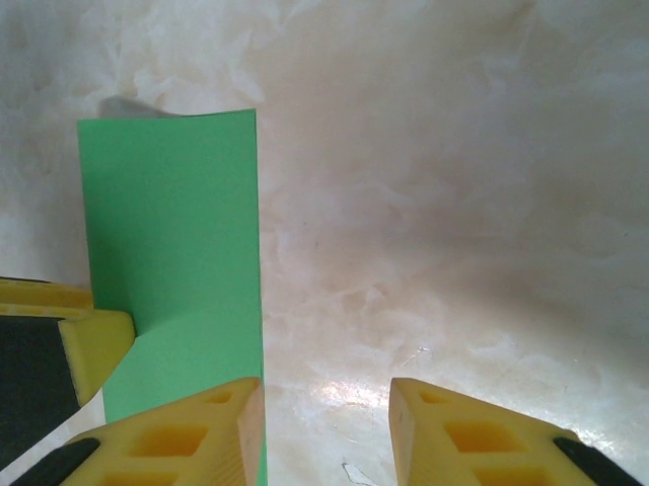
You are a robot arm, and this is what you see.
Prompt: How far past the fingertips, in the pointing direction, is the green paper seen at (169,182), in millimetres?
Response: 99

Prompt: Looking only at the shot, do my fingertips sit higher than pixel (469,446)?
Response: yes

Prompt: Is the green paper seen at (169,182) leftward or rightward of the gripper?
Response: left

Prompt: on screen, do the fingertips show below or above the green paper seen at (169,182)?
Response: below

